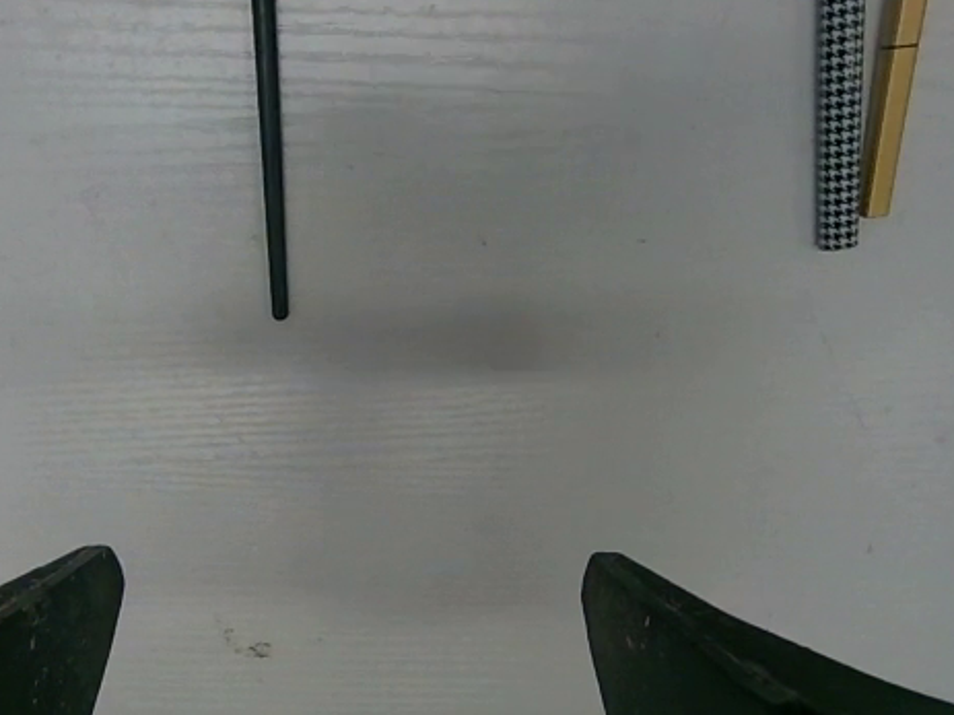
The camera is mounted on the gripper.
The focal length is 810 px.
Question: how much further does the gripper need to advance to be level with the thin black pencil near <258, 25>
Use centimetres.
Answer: 12 centimetres

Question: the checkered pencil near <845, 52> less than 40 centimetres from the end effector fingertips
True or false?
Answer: True

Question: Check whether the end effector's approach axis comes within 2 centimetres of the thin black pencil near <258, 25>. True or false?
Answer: False

